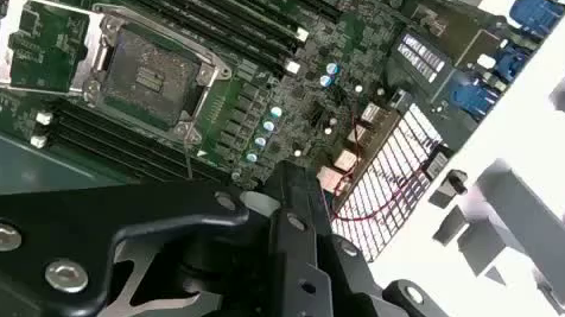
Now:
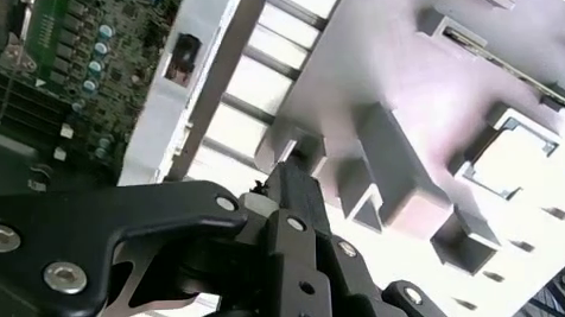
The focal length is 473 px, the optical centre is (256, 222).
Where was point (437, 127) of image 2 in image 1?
[561, 192]
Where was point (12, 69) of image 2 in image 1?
[179, 142]
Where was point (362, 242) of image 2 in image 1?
[474, 290]
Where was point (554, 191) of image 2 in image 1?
out of view
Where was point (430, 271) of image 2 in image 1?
[533, 315]
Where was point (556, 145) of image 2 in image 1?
out of view
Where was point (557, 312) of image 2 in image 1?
out of view
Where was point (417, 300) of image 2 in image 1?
on the gripper
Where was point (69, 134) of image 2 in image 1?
hidden
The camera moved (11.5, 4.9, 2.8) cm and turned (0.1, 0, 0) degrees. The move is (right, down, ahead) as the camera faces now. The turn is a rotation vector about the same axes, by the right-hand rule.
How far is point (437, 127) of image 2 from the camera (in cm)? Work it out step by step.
Same point in image 1: (561, 192)
Lens distortion: small
Without the rotation = (561, 192) rotated by (-0.1, 0, 0) degrees = (561, 193)
Disparity in x = 561 − 437 = 124 px
Pixels from centre = 561 − 256 = 305 px
Depth = (focal length × move right − pixels from centre × move ahead) ÷ disparity = (473 × 11.5 − 305 × 2.8) ÷ 124 = (5439.5 − 854) ÷ 124 = 4585.5 ÷ 124 = 37.0 cm
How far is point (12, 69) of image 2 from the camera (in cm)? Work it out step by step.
Same point in image 1: (179, 142)
Lens distortion: small
Without the rotation = (179, 142) rotated by (-0.1, 0, 0) degrees = (179, 143)
Disparity in x = 179 − 12 = 167 px
Pixels from centre = 179 − 256 = -77 px
Depth = (focal length × move right − pixels from centre × move ahead) ÷ disparity = (473 × 11.5 − (-77) × 2.8) ÷ 167 = (5439.5 − (-215.6)) ÷ 167 = 5655.1 ÷ 167 = 33.9 cm
